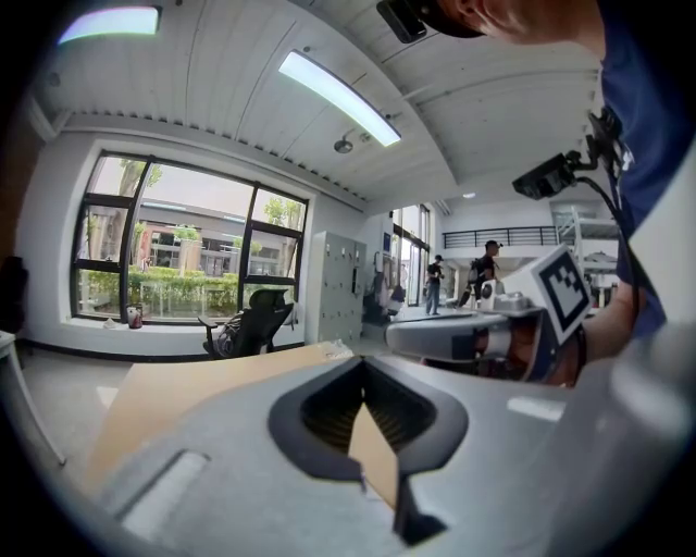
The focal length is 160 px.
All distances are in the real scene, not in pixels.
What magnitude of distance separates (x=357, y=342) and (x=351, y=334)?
9.33 inches

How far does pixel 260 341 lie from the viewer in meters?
1.152

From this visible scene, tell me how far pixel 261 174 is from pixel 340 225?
1.600 m

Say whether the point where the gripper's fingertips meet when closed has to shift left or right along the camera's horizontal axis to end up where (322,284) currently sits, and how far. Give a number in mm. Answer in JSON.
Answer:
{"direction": "left", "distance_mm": 465}

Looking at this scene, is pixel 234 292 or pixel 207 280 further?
pixel 234 292

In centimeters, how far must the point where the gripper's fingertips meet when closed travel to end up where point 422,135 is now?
198.3

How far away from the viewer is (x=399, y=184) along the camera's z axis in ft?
8.414

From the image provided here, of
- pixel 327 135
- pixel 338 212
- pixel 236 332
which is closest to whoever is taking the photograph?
pixel 236 332

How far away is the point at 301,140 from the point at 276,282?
208.9 cm

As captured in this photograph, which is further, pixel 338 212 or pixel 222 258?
pixel 338 212

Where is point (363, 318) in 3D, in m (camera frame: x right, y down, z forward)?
(0.187, 0.965, 3.459)

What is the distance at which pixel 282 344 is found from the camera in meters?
2.184

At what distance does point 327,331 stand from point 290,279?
1081mm

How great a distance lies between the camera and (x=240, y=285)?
6.802 ft

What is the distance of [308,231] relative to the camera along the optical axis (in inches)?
103.60

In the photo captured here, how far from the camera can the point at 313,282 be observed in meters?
2.362

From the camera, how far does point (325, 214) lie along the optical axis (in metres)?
2.762

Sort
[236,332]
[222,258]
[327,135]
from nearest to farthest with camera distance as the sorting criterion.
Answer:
[236,332] < [327,135] < [222,258]

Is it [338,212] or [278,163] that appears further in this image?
[338,212]

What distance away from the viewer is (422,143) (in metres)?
1.566

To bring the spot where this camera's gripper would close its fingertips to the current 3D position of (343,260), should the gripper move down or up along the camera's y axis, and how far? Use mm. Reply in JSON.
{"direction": "up", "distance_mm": 261}

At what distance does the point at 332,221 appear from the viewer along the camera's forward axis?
286.1 cm

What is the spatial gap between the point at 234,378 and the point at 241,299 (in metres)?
2.040

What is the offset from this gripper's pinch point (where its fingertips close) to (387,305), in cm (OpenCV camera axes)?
(71.2, 63.8, 340.7)

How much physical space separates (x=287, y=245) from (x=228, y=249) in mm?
933

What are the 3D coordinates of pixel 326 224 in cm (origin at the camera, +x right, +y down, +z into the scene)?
(-50.3, -87.7, 278.5)

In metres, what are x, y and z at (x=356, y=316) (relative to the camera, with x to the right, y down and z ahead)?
(0.017, 0.716, 2.703)
